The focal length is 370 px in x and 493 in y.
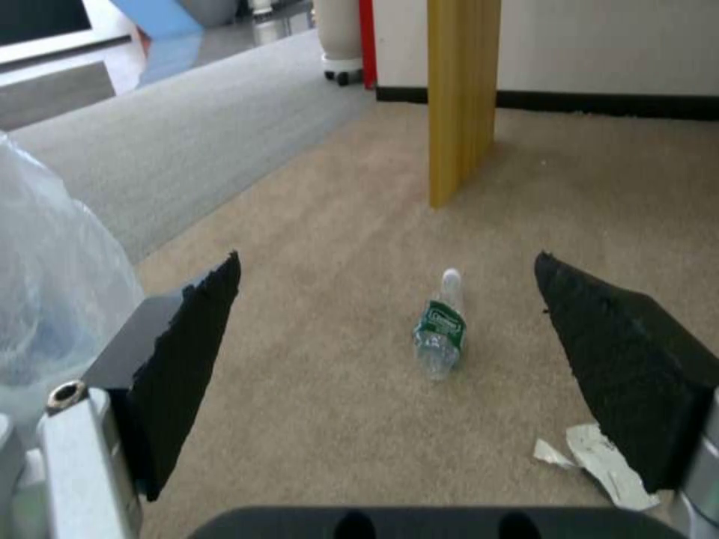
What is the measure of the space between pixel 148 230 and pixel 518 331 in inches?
38.08

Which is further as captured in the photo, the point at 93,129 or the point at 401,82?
the point at 93,129

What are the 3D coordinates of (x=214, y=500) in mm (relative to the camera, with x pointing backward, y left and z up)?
(-434, 177, -212)

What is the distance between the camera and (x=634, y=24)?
39.35 inches

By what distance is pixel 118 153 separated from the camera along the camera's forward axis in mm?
1600

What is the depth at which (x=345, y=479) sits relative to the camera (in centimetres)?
42.8

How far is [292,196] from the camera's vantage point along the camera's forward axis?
39.77 inches

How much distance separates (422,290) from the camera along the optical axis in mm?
646

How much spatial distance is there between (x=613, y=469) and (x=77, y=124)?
2727 millimetres

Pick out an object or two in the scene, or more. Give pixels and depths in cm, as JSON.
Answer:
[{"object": "bottle", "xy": [440, 337], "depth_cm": 49.7}]

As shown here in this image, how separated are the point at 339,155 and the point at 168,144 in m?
0.897

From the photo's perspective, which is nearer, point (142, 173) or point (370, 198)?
point (370, 198)

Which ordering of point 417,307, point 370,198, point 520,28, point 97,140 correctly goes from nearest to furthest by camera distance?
point 417,307 → point 370,198 → point 520,28 → point 97,140

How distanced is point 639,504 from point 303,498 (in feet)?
1.180

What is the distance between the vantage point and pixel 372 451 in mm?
446

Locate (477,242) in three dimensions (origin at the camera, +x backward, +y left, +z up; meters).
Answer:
(-0.723, -0.238, 0.040)

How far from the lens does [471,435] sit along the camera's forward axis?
442mm

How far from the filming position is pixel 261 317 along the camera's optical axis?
26.08 inches
